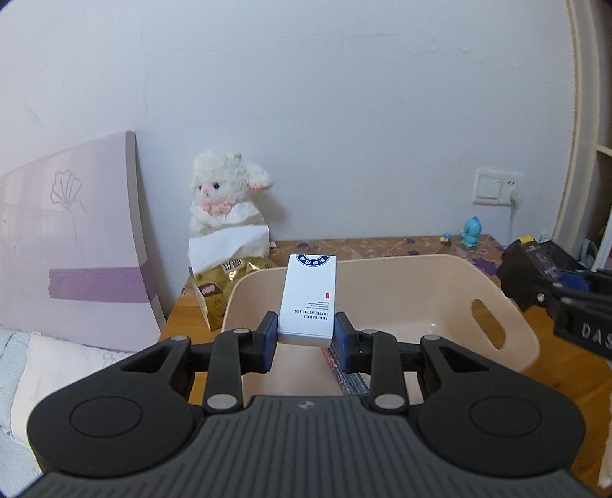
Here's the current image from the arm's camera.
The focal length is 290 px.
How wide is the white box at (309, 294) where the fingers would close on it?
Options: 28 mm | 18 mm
28 mm
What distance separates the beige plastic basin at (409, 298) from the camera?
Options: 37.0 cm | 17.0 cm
37.0 cm
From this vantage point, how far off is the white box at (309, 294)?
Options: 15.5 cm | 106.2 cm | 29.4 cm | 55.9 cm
15.5 cm
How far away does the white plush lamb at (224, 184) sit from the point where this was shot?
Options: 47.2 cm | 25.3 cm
47.2 cm
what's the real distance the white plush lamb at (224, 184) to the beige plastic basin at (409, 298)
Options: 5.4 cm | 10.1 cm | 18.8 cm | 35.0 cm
35.0 cm
